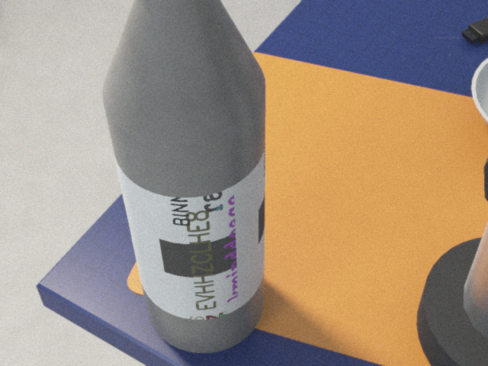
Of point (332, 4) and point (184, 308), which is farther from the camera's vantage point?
point (332, 4)

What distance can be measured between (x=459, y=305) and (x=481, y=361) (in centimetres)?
3.7

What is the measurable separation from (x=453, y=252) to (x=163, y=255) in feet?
0.62

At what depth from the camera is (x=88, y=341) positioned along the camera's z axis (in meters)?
1.30

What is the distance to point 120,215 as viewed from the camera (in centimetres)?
54.7

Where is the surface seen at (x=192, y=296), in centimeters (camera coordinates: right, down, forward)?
(-2.8, 6.3, 42.5)

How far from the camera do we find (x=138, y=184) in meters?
0.36

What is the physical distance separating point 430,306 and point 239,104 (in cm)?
19.4

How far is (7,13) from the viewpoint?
1.90 meters

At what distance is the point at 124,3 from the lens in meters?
1.91

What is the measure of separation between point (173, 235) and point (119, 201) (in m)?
0.18

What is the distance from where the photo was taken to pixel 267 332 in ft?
1.59

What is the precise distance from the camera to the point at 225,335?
46.2 cm

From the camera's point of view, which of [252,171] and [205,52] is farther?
[252,171]

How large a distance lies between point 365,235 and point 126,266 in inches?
6.48

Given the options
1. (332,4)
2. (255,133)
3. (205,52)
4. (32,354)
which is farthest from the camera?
(32,354)

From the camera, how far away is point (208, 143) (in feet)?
1.10

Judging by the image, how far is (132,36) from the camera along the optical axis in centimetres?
32.1

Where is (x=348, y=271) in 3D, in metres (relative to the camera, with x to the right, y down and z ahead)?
(0.069, 0.059, 0.511)

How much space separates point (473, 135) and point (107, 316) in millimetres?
307

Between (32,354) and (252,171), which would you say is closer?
(252,171)

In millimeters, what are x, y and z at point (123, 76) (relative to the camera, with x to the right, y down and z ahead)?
(-52, -46, 331)

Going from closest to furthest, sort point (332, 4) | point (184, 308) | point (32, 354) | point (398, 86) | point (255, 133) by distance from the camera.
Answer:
1. point (255, 133)
2. point (184, 308)
3. point (398, 86)
4. point (332, 4)
5. point (32, 354)
